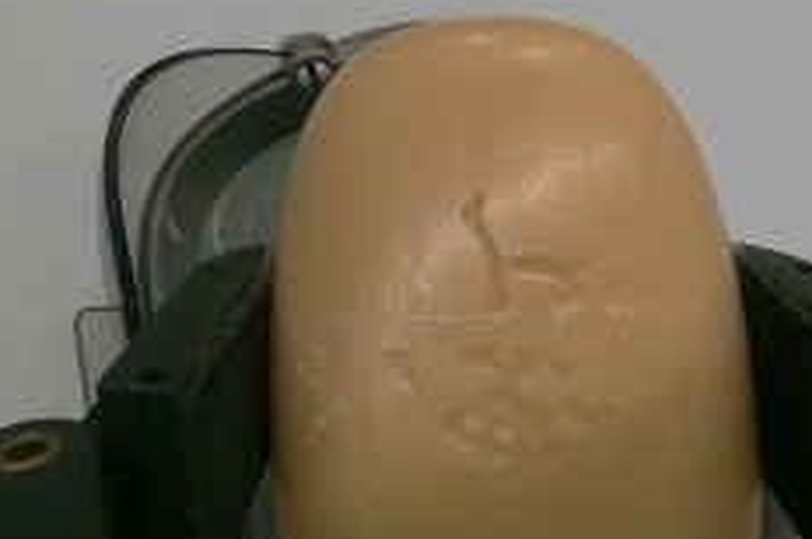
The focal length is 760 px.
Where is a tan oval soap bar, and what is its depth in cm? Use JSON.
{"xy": [512, 397], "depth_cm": 7.6}
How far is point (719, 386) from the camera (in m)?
0.08
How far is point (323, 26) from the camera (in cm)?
20.7
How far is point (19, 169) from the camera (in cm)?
18.1
